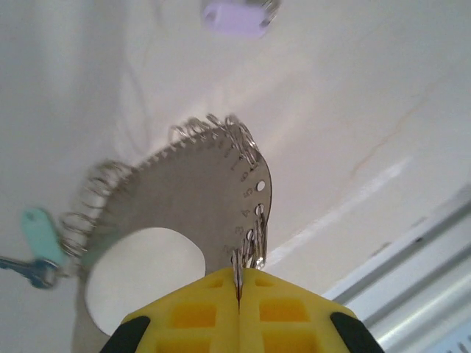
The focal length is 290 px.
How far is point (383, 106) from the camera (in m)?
0.222
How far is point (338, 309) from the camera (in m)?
0.065
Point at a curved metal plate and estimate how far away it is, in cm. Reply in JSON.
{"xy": [199, 193], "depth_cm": 21.9}
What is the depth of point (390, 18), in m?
0.219
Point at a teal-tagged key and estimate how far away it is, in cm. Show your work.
Pixel: (38, 228)
Opposite edges: (29, 208), (54, 261)
Apparent size = sqrt((54 - 29)^2 + (261 - 208)^2) = 59 px
Actual size ≈ 4.5 cm
Distance = focal length * actual size / apparent size = 290 * 4.5 / 59 = 22.1 cm
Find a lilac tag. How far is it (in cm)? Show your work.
Pixel: (234, 18)
Opposite edges: (203, 15), (267, 22)
Apparent size = sqrt((267 - 203)^2 + (22 - 15)^2) = 64 px
Actual size ≈ 4.7 cm
Distance = focal length * actual size / apparent size = 290 * 4.7 / 64 = 21.3 cm
